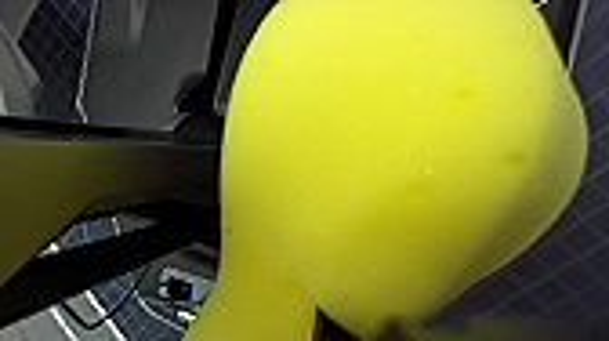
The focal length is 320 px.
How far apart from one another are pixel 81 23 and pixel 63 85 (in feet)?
0.622

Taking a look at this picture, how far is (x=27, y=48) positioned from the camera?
0.973 meters

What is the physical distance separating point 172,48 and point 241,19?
10.9cm

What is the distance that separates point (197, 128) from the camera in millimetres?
378

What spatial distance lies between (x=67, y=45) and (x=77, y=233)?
0.556 meters

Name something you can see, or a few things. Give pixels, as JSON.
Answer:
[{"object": "sponge", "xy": [400, 165]}]

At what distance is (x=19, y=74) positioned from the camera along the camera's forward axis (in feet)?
1.730

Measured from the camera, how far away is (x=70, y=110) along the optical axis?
93.9 cm

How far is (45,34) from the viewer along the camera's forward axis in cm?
94.2

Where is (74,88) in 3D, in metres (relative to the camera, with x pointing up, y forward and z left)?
(0.248, 0.924, 0.651)

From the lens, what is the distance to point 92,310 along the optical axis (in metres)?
0.957

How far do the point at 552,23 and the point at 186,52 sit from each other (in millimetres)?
434

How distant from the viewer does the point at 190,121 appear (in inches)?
15.13

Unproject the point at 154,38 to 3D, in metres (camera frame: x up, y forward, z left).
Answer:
(0.202, 0.471, 0.212)

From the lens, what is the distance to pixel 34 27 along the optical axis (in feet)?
3.122
